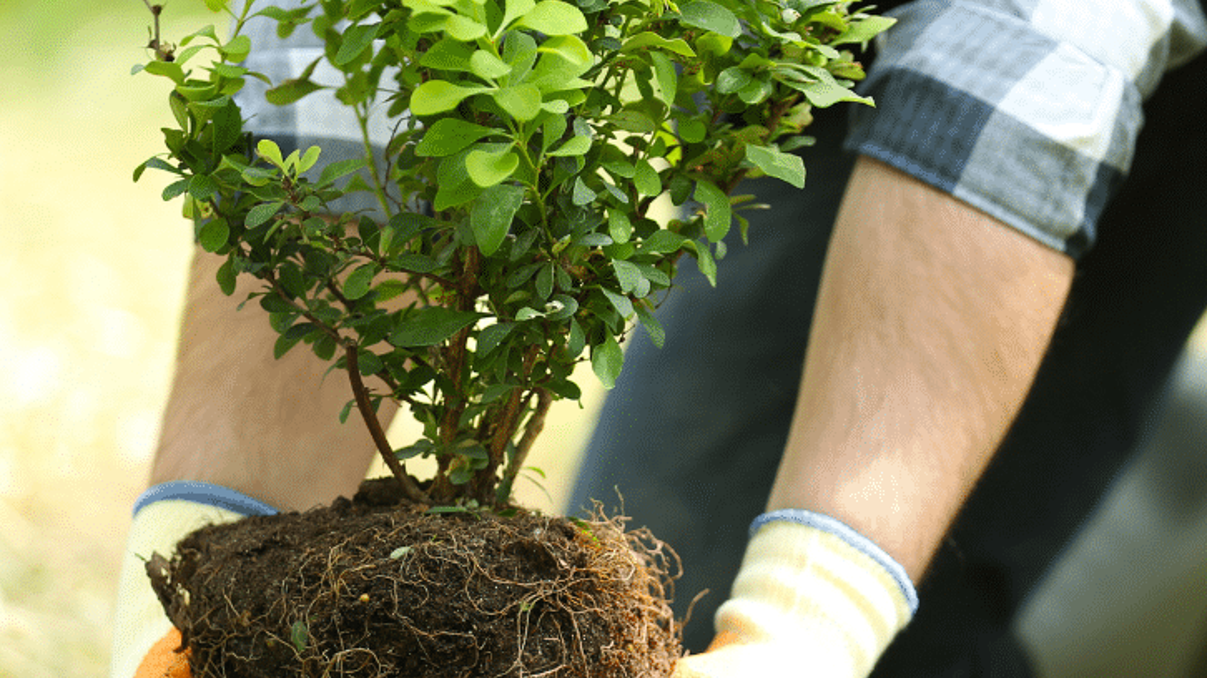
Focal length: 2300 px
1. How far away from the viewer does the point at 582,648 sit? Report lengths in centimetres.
Close to 92.3 cm.
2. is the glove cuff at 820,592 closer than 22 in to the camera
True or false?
false
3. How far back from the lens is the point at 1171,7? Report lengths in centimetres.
The camera is 108.5 cm from the point at 1171,7.
